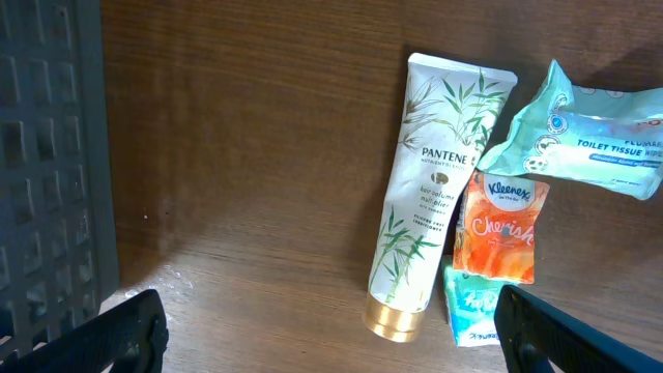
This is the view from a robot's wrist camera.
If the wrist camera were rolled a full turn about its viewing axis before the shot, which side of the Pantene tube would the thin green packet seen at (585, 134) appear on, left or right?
Right
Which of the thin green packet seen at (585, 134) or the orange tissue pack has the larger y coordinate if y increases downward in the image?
The orange tissue pack
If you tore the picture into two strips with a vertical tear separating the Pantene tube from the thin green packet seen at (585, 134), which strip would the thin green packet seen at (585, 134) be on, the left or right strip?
Right
